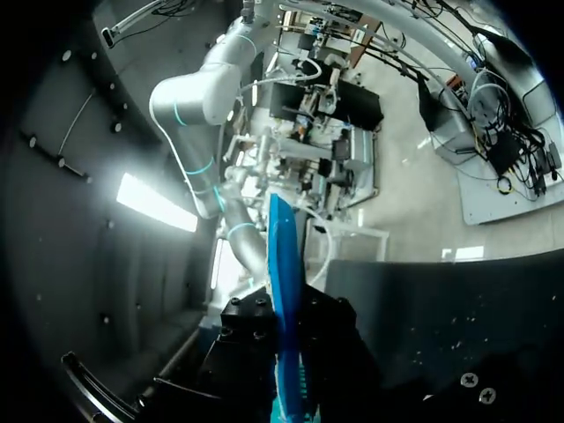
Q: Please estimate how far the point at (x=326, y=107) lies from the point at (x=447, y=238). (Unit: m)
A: Roughly 1.78 m.
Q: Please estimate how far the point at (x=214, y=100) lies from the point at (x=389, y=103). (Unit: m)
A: Roughly 1.97 m.
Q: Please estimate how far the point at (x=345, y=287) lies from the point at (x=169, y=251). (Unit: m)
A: Roughly 4.10 m.
